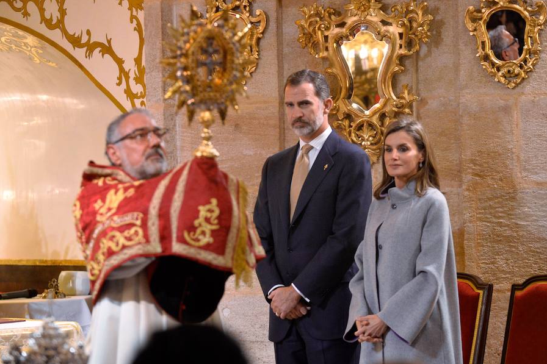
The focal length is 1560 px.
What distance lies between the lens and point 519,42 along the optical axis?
901cm

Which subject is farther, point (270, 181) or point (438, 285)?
point (270, 181)

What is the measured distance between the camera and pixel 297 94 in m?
7.70

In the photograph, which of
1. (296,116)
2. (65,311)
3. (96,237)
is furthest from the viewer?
(65,311)

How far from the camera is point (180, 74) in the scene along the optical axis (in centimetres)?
462

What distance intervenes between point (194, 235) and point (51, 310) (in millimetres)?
6957

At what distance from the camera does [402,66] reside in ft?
31.0

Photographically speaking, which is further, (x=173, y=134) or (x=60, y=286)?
(x=60, y=286)

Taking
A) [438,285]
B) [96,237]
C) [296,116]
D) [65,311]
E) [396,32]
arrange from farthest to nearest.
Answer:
[65,311], [396,32], [296,116], [438,285], [96,237]

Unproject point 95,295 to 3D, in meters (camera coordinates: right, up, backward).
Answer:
(-0.56, -0.36, -4.91)

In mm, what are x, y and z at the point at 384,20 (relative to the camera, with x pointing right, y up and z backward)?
(667, 974, -9422)

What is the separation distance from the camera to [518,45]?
901 cm

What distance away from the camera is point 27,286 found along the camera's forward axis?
1603cm

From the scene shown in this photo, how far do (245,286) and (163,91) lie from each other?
142 centimetres

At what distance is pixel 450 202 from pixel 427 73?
82 cm

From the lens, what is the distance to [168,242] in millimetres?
4645

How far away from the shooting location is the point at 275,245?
7.70 metres

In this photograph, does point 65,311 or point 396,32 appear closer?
point 396,32

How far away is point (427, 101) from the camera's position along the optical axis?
9406mm

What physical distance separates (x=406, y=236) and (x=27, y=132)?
10.00 m

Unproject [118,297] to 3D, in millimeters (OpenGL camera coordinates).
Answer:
(-500, -375, -5059)

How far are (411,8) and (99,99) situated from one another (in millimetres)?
5433

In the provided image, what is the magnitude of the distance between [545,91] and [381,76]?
1037 millimetres
